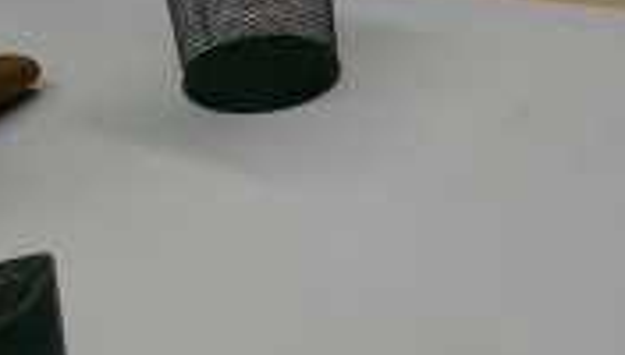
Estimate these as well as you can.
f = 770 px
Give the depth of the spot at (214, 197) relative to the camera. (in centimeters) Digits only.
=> 32.2
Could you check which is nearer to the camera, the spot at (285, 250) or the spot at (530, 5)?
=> spot at (285, 250)
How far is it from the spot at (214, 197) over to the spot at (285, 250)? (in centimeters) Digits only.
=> 4.9
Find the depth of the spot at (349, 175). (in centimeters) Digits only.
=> 32.6
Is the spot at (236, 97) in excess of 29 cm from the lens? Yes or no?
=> yes
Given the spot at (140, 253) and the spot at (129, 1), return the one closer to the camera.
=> spot at (140, 253)
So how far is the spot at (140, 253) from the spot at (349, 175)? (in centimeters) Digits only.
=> 9.1
